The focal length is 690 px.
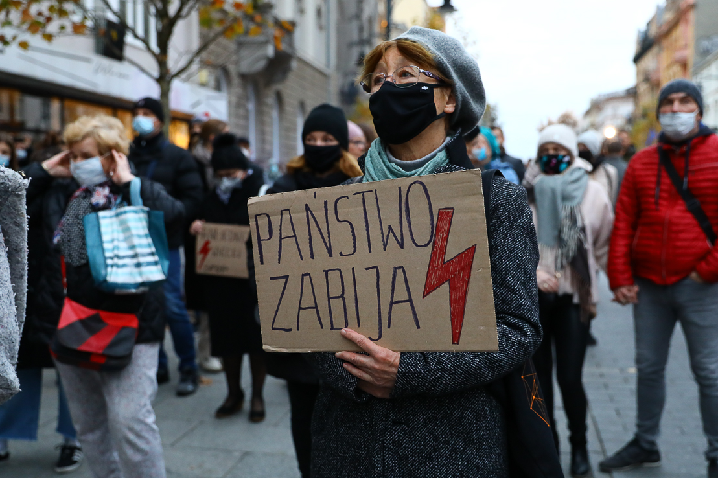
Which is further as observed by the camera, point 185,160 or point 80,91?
point 80,91

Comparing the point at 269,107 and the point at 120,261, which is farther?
the point at 269,107

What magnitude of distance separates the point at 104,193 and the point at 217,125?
334 centimetres

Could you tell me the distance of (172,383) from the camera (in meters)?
6.17

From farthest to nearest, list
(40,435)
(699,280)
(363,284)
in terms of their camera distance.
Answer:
(40,435) → (699,280) → (363,284)

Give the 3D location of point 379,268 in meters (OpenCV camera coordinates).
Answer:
(0.05, 0.07, 1.70)

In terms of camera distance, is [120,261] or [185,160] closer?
[120,261]

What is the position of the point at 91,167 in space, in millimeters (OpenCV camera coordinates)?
(-1290, -346, 3317)

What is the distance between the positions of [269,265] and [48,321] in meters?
2.49

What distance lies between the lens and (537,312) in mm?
1923

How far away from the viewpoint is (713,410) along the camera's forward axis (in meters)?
3.88

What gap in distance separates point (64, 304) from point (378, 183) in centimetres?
231

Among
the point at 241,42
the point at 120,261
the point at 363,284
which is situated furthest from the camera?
the point at 241,42

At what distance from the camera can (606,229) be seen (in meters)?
4.26

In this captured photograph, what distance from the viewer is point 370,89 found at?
2.13 m

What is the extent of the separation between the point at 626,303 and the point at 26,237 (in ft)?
11.0

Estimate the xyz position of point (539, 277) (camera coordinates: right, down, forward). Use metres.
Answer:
(1.02, 0.22, 3.85)

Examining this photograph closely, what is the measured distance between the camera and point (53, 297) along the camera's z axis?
3812mm

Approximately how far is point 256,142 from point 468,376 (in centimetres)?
1949

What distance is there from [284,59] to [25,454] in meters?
17.0

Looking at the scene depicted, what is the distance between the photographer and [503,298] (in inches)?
72.4

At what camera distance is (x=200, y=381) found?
616 cm

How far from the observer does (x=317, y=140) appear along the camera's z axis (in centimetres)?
389
